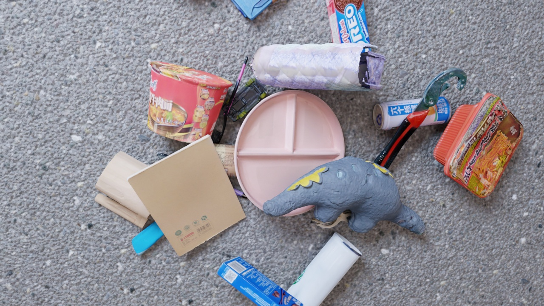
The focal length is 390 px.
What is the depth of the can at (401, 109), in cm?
74.6
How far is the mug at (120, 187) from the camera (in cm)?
70.3
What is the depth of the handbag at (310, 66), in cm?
64.2
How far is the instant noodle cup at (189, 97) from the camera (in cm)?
66.4
